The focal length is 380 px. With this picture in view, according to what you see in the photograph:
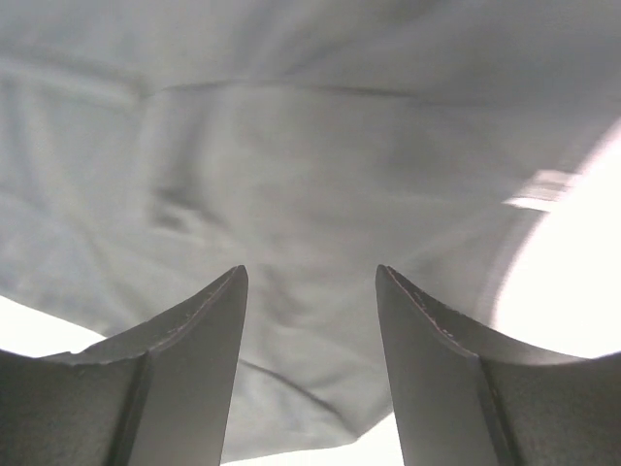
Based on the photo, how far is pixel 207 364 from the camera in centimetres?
9.6

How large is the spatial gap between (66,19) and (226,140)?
0.10 m

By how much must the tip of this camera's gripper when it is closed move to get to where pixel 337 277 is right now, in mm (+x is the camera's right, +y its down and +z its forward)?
(16, 5, 67)

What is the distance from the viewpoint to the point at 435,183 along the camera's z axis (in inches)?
7.33

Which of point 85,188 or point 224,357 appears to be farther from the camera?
point 85,188

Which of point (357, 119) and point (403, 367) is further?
point (357, 119)

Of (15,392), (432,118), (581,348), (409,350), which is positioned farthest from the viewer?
(581,348)

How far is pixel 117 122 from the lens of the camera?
0.21 m

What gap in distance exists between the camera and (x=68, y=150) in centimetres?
22.4

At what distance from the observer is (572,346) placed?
211mm

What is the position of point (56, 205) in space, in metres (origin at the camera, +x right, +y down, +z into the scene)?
(-0.165, -0.021, 0.243)

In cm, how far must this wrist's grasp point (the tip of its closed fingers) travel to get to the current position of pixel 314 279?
7.2

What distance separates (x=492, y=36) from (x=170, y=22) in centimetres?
14.6

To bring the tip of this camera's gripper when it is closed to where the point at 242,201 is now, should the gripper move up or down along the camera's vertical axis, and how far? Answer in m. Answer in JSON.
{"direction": "up", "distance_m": 0.038}

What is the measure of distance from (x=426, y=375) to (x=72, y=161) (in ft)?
0.77

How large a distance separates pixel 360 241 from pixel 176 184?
0.361 feet

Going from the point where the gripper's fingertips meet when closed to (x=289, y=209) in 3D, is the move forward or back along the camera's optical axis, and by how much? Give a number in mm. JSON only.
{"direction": "forward", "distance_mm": 58}

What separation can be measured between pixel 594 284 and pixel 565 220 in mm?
41

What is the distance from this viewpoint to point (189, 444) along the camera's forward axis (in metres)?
0.08

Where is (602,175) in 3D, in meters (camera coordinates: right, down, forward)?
(0.133, -0.029, 0.172)

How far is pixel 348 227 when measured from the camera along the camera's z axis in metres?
0.20

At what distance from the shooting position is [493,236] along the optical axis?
0.633 ft

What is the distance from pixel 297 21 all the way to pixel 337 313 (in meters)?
0.15

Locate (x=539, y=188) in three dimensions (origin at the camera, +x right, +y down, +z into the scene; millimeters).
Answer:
(108, -24, 179)

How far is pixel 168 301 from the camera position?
0.26 metres

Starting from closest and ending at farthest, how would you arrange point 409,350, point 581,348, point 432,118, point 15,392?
point 15,392, point 409,350, point 432,118, point 581,348

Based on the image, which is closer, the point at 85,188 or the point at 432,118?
the point at 432,118
